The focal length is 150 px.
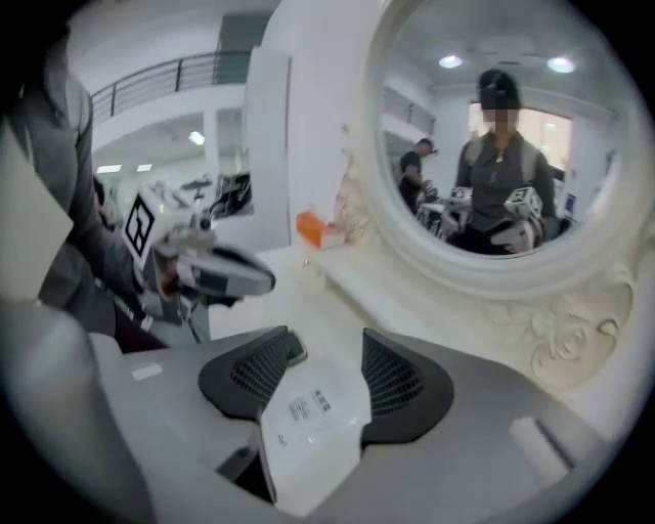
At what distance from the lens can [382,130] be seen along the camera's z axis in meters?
0.315

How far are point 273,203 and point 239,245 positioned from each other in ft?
1.451

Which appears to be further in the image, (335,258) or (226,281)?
(335,258)

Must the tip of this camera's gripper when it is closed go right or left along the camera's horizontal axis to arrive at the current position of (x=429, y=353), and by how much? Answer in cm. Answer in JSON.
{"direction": "right", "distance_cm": 5.3}

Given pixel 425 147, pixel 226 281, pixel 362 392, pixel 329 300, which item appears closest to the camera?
pixel 226 281

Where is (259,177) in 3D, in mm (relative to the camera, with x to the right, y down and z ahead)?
(-475, -572, 981)

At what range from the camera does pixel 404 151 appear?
11.83 inches

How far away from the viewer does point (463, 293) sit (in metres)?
0.198

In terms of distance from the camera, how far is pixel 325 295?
415 mm

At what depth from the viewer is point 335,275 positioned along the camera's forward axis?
1.114 feet

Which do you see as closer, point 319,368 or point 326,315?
point 319,368

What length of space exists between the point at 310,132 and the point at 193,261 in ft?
2.586

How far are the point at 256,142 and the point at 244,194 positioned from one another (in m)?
0.554

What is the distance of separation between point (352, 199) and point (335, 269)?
213mm

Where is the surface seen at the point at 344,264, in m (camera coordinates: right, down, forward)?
(0.045, 0.017, 0.379)

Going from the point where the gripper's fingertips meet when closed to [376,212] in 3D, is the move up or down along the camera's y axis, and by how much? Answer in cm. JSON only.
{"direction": "up", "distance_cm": 15.6}

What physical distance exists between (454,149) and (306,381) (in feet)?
1.670

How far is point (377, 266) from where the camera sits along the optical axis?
0.383 m

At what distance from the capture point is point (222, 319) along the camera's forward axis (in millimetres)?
302

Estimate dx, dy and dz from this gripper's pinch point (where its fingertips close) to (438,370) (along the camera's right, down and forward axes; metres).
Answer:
(0.049, -0.010, -0.064)

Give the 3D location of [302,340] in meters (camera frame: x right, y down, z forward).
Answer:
(-0.049, 0.171, 0.296)

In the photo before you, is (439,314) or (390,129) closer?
(439,314)

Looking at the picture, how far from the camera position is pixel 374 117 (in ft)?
1.012

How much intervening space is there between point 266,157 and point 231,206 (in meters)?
0.576

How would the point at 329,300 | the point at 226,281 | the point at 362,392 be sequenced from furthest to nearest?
the point at 329,300 > the point at 362,392 > the point at 226,281

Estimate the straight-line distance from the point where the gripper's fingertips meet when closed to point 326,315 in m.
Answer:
0.264

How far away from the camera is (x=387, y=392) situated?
0.064 metres
